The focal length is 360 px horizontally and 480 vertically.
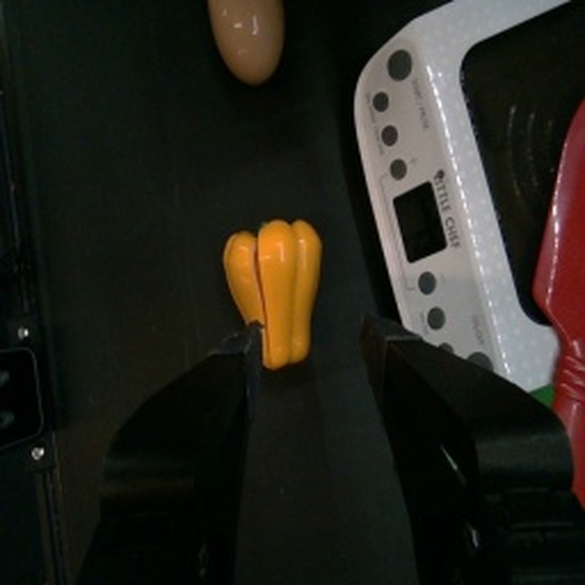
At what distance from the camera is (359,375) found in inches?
8.16

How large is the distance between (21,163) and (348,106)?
0.680ft

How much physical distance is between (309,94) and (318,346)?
11.3 centimetres

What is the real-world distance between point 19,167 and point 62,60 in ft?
0.19

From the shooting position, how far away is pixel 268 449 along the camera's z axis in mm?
210

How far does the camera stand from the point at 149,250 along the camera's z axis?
218 millimetres

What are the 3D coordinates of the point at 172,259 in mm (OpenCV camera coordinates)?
(-74, -14, 217)

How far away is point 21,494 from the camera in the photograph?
21.6 centimetres

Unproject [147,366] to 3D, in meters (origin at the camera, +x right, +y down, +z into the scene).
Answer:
(-0.089, 0.035, 0.217)

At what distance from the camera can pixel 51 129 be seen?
22.6cm

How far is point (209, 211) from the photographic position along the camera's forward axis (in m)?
0.22

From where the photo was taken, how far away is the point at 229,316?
212mm

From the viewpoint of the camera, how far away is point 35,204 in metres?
0.23

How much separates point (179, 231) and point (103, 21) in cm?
11.5

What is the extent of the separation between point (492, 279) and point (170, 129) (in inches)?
7.60

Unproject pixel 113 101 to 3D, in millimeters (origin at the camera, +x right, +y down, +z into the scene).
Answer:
(-114, -89, 225)

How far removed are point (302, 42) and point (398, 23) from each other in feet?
0.19

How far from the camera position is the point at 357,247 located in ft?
0.69
